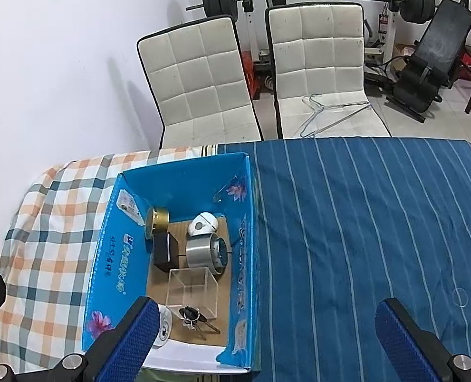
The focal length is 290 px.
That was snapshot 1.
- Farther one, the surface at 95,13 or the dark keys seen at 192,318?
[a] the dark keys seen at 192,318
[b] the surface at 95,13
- [b]
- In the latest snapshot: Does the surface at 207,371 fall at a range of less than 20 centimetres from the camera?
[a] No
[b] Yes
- [a]
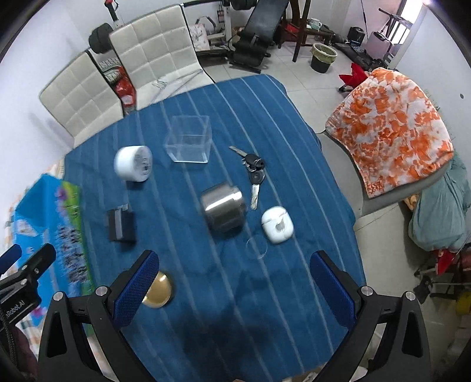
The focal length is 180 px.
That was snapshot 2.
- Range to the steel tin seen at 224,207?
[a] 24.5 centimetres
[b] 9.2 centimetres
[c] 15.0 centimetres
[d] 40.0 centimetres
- [a]
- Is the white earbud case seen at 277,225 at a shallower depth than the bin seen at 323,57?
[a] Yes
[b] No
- [a]
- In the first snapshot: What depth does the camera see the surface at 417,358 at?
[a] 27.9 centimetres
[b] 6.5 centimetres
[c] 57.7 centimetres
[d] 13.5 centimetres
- [b]
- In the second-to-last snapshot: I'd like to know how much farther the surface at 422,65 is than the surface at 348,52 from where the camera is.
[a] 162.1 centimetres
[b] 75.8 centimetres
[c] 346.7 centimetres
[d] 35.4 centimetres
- [d]
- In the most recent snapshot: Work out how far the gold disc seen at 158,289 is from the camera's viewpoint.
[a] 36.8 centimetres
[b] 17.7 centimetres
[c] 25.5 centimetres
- [c]
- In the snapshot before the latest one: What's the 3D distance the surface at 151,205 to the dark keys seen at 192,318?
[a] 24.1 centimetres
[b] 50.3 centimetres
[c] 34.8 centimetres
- [a]
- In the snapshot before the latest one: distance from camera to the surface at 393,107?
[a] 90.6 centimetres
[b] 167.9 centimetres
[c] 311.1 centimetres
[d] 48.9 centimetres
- [b]
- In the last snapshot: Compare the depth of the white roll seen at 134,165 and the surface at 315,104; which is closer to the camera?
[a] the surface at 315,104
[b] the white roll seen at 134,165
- [b]
